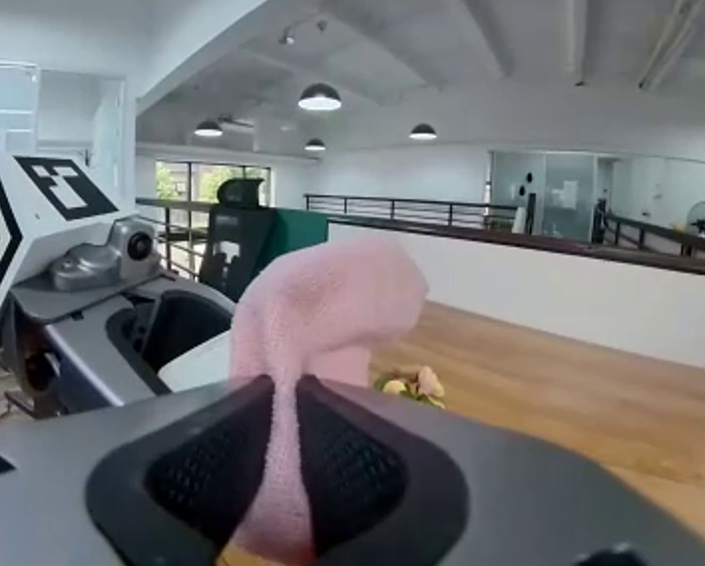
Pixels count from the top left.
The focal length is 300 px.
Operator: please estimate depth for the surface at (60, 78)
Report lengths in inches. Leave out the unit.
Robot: 68.6
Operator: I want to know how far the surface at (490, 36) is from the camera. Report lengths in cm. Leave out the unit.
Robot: 351.0
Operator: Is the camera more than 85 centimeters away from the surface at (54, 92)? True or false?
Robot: True
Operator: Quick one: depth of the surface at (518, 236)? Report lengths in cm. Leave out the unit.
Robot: 85.0
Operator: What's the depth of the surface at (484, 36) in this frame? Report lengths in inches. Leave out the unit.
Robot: 138.8
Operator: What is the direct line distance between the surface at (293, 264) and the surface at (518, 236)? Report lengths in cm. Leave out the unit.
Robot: 89.5
